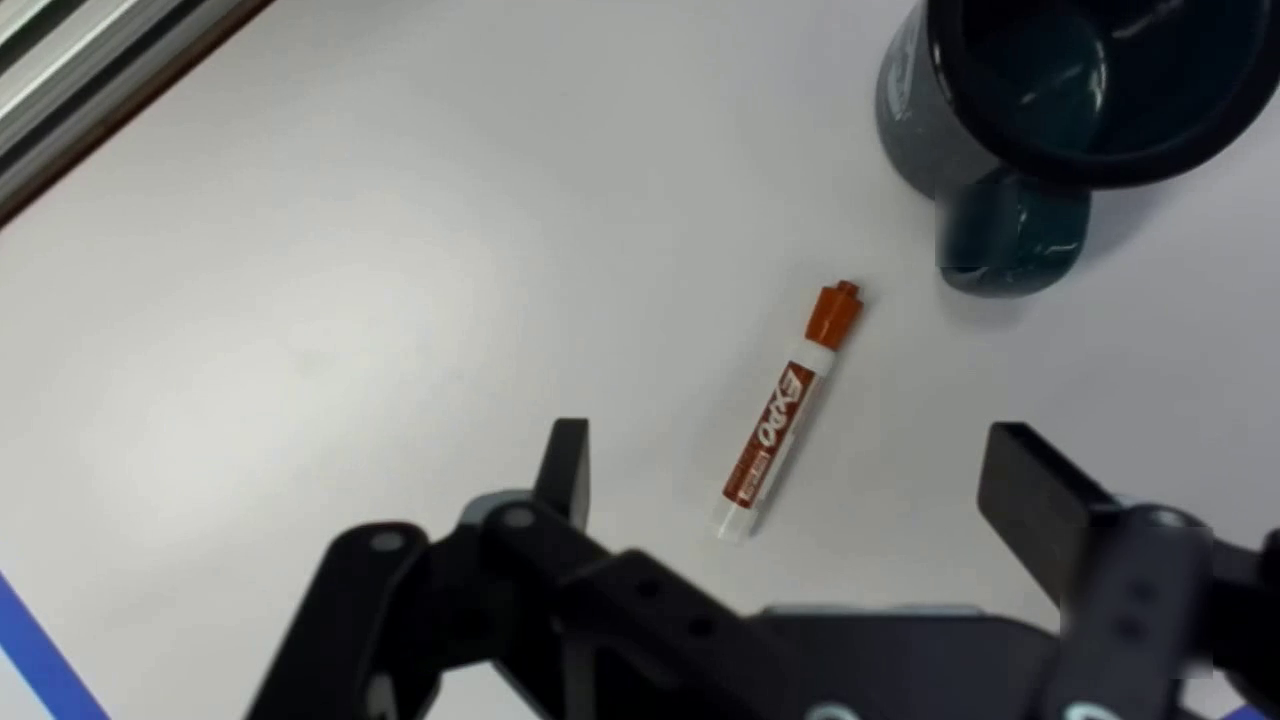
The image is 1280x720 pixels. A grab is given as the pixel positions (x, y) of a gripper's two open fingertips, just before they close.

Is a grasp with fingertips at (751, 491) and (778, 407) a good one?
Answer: No

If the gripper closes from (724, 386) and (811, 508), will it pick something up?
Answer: Yes

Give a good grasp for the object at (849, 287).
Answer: [[739, 398], [816, 451]]

